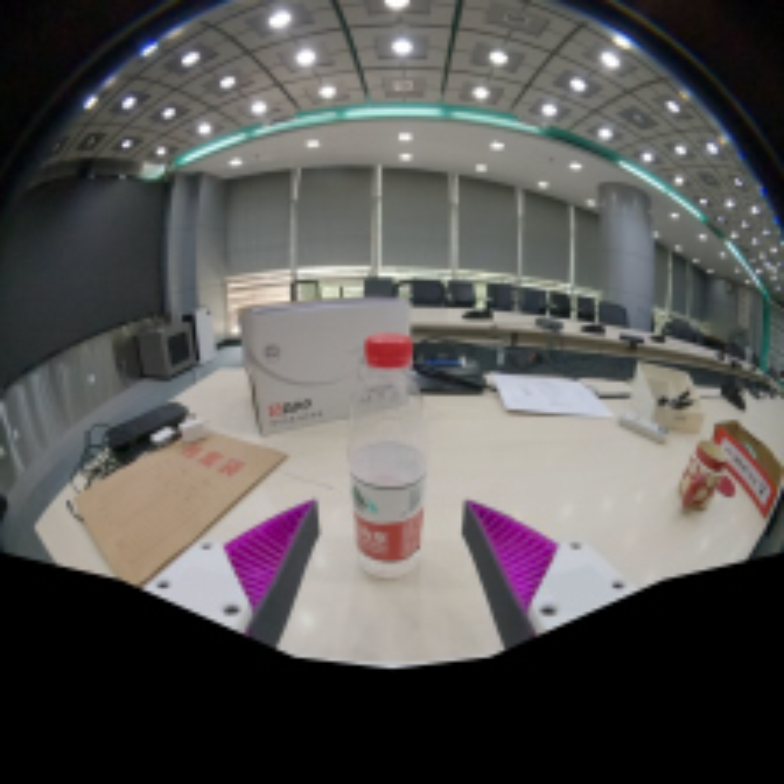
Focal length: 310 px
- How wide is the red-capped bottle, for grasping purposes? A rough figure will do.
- About 6 cm
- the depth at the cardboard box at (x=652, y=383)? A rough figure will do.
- About 58 cm
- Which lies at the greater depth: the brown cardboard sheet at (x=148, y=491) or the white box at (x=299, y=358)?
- The white box
